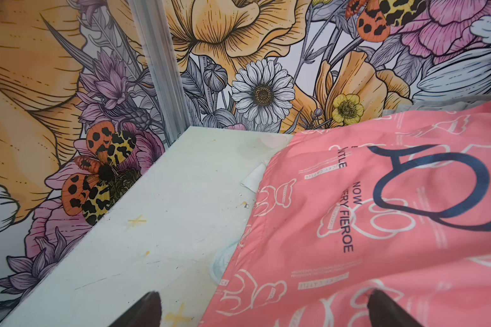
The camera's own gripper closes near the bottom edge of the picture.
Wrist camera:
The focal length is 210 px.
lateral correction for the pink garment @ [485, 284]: right
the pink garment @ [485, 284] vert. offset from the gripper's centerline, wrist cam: up: 1.0 centimeters
